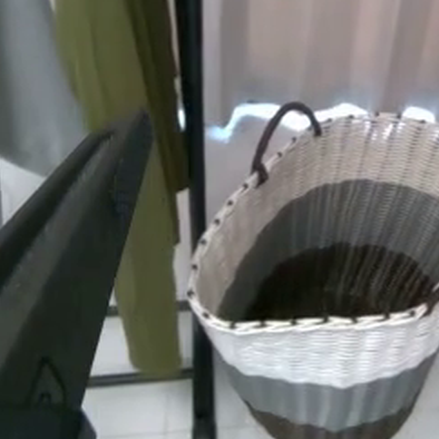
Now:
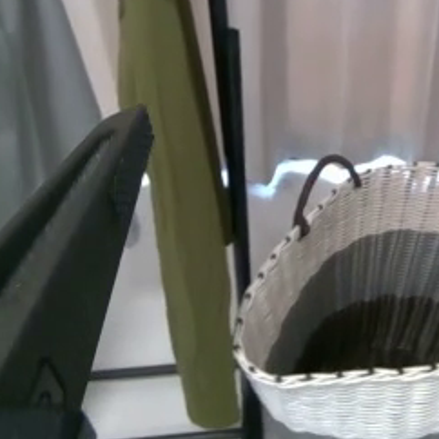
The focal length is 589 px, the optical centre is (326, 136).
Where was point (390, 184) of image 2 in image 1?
[351, 133]
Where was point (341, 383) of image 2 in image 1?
[295, 331]
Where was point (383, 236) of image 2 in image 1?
[340, 185]
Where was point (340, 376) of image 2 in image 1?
[294, 324]
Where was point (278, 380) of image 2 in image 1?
[232, 326]
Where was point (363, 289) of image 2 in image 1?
[318, 236]
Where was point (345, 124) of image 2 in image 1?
[306, 69]
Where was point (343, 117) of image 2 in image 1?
[304, 62]
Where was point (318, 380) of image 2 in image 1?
[272, 327]
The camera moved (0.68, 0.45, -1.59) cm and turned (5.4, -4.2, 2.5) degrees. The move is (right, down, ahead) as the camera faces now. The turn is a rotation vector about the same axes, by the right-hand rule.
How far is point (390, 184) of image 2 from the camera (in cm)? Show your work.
Match in image 1: (351, 133)
Lens distortion: small
Corrected for the turn = (351, 133) rotated by (-5.4, 4.2, -2.5) degrees = (396, 187)
Shift in x = 396 - 390 = 6 px, too small to triangulate
Depth by eye ≈ 93.6 cm
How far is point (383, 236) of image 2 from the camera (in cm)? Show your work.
Match in image 1: (340, 185)
Lens distortion: small
Corrected for the turn = (340, 185) rotated by (-5.4, 4.2, -2.5) degrees = (387, 240)
Shift in x = 387 - 383 = 4 px, too small to triangulate
Depth by eye ≈ 100.0 cm
